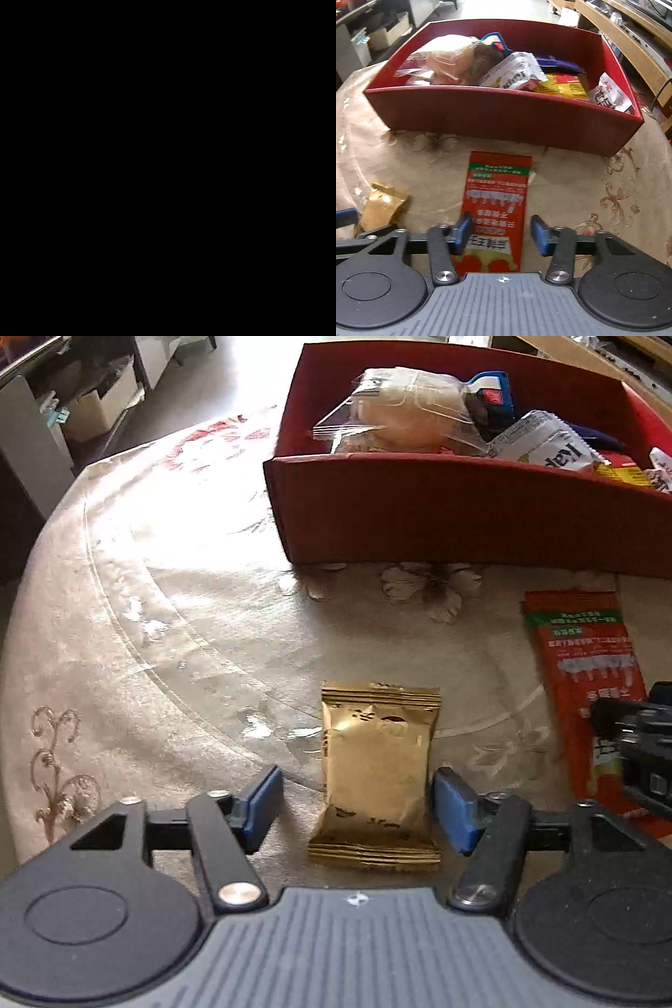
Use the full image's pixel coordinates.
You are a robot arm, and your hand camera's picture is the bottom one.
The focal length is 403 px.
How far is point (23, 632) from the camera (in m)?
0.191
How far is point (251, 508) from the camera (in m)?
0.223
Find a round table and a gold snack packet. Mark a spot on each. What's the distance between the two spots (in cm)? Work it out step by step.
Round table: pixel (165, 610), depth ≈ 19.3 cm
Gold snack packet: pixel (378, 777), depth ≈ 13.9 cm
Offset across the image ≈ 13.0 cm
Depth offset = 19.3 - 13.9 = 5.4 cm
Straight-line distance = √(offset across the image² + depth offset²) = √(13.0² + 5.4²) = 14.1 cm
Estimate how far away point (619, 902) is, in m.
0.049
